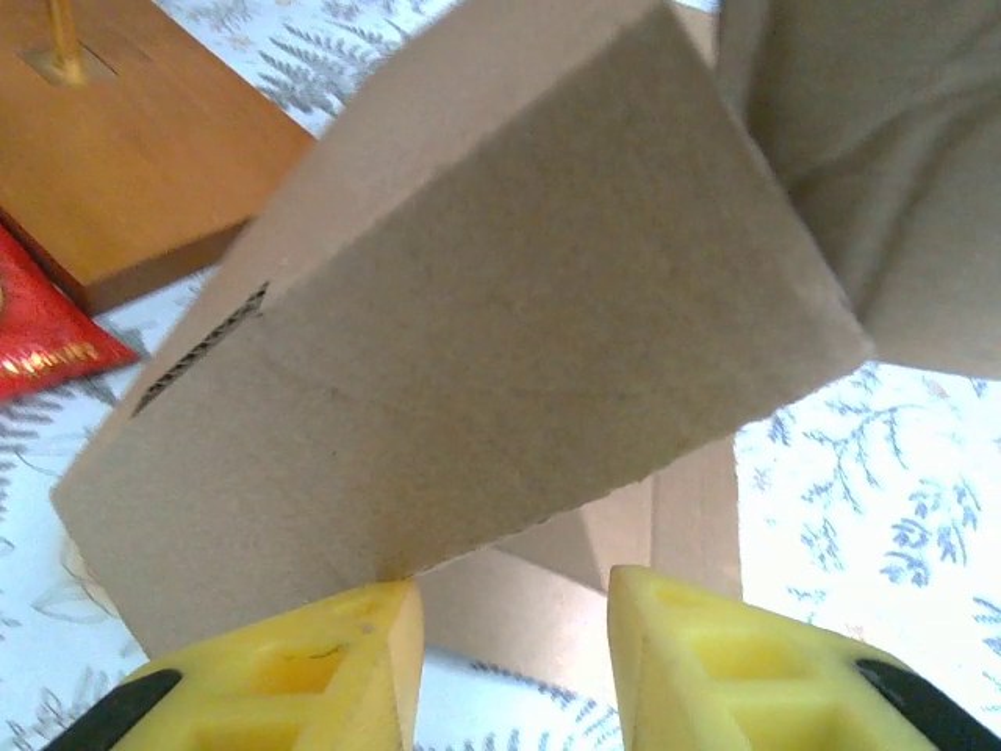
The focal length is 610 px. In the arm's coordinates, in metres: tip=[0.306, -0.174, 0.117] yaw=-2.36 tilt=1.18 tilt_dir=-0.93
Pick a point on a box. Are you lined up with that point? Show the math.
Box: pixel (537, 274)
Where the gripper would land, going straight down: (517, 599)
Offset right in the image ≈ -0.015 m (measured parallel to the ground, though from here the point appears right of the landing spot)
Offset up in the image ≈ 0.013 m
Image right, in the arm's axes = (cos(yaw), sin(yaw)) = (cos(-2.36), sin(-2.36)) = (-0.710, -0.704)
Image up, in the arm's axes = (-sin(yaw), cos(yaw)) = (0.704, -0.710)
Move = offset right × image right + offset up × image up = -0.015 × (-0.710, -0.704) + 0.013 × (0.704, -0.710) = (0.020, 0.001) m
Goal = tip + move = (0.306, -0.174) + (0.020, 0.001) = (0.326, -0.173) m
Length of the move = √(0.020² + 0.001²) = 0.02002 m
Lined up (within 0.02 m)? 0.02002 ≥ 0.02, so no
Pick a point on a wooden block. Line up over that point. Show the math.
Wooden block: pixel (133, 171)
Where the gripper would land, going straight down: (517, 599)
Offset right in the image ≈ -0.124 m
Offset up in the image ≈ 0.170 m
Image right, in the arm's axes = (cos(yaw), sin(yaw)) = (cos(-2.36), sin(-2.36)) = (-0.710, -0.704)
Image up, in the arm's axes = (-sin(yaw), cos(yaw)) = (0.704, -0.710)
Move = offset right × image right + offset up × image up = -0.124 × (-0.710, -0.704) + 0.170 × (0.704, -0.710) = (0.208, -0.033) m
Goal = tip + move = (0.306, -0.174) + (0.208, -0.033) = (0.514, -0.207) m
Length of the move = √(0.208² + (-0.033)²) = 0.211 m
Lined up already (within 0.02 m)? 0.211 ≥ 0.02, so no
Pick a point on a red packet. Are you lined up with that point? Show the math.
Red packet: pixel (53, 344)
Where the gripper would land, going straight down: (517, 599)
Offset right in the image ≈ -0.118 m
Offset up in the image ≈ 0.091 m
Image right, in the arm's axes = (cos(yaw), sin(yaw)) = (cos(-2.36), sin(-2.36)) = (-0.710, -0.704)
Image up, in the arm's axes = (-sin(yaw), cos(yaw)) = (0.704, -0.710)
Move = offset right × image right + offset up × image up = -0.118 × (-0.710, -0.704) + 0.091 × (0.704, -0.710) = (0.148, 0.018) m
Goal = tip + move = (0.306, -0.174) + (0.148, 0.018) = (0.454, -0.156) m
Length of the move = √(0.148² + 0.018²) = 0.149 m
Lined up (within 0.02 m)? 0.149 ≥ 0.02, so no
